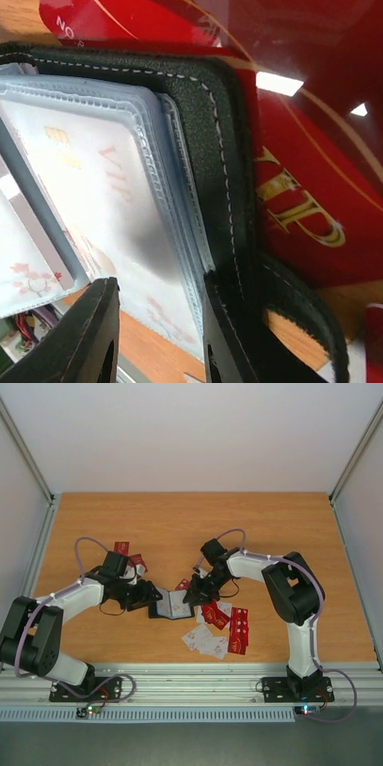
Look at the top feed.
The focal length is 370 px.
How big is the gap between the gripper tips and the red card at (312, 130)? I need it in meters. 0.061
